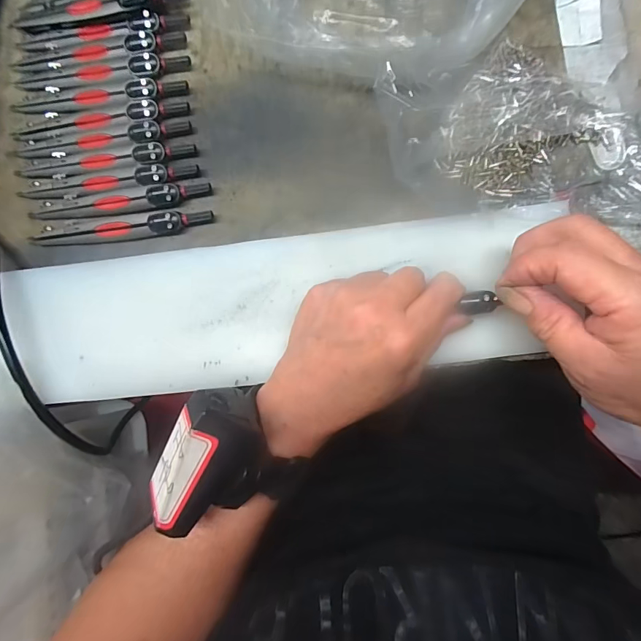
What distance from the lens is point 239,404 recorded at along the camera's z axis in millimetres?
199

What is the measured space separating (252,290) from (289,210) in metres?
0.06

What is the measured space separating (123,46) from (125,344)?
20.9 cm

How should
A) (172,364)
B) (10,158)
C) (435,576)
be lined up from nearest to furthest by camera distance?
(435,576) → (172,364) → (10,158)

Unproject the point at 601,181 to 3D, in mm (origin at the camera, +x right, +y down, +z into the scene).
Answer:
(180, -90, 262)

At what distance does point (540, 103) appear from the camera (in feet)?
0.85

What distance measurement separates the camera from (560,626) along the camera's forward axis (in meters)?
0.17

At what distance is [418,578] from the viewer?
198 mm

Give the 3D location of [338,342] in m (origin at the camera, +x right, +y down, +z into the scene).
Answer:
(0.009, 0.011, 0.214)

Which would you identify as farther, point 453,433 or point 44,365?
point 453,433

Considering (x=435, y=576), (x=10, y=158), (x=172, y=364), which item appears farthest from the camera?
(x=10, y=158)

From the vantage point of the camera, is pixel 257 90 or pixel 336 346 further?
pixel 257 90

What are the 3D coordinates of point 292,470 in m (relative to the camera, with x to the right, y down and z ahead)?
(-0.015, 0.081, 0.222)

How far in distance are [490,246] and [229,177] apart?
0.18m

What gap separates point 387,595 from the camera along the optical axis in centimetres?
19.2

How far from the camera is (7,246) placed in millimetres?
285

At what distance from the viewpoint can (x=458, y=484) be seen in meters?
0.30

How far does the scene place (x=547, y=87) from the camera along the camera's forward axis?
0.26 m

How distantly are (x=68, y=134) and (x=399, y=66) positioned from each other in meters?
0.23

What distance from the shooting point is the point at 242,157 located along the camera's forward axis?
11.17 inches

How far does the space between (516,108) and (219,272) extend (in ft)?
0.71

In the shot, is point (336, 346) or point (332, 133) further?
point (332, 133)

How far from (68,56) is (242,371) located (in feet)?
0.85
